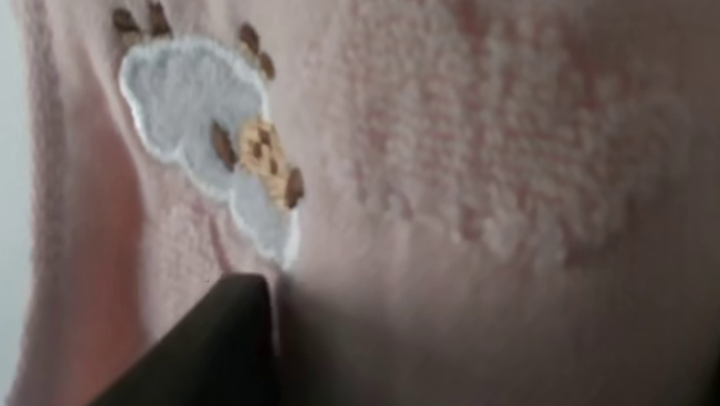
Lining the jaws up with the pink towel @ (470, 109) requires a translation of 0.2 centimetres to the left and 3.5 centimetres up.
